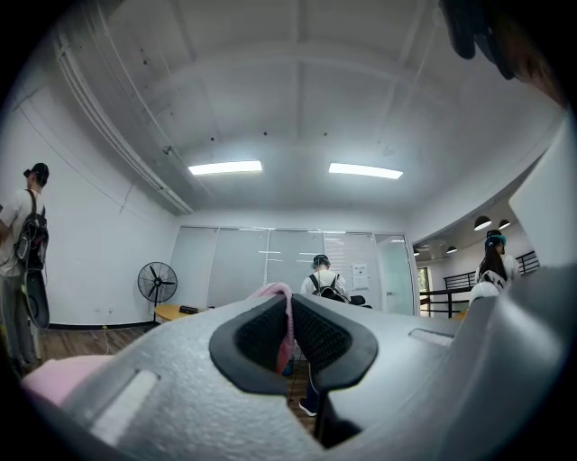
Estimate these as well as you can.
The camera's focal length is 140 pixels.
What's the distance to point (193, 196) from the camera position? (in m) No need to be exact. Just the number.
3.1
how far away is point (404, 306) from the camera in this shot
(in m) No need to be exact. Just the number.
2.2
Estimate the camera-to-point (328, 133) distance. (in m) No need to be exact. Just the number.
2.1
